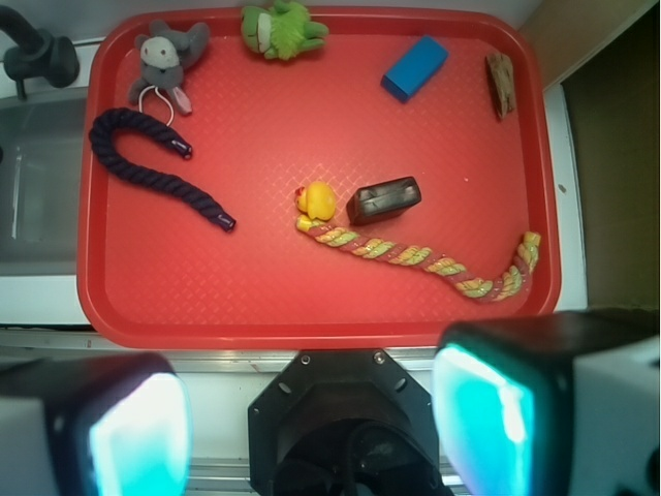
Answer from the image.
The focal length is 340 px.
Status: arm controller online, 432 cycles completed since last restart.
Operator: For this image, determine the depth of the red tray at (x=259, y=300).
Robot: around 29.4 cm
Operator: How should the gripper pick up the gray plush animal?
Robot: Close gently around its soft body and avoid pulling on the thin string.
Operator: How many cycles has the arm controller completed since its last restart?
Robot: 432 cycles
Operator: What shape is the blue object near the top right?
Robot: a rectangular block
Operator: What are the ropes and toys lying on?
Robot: a red plastic tray
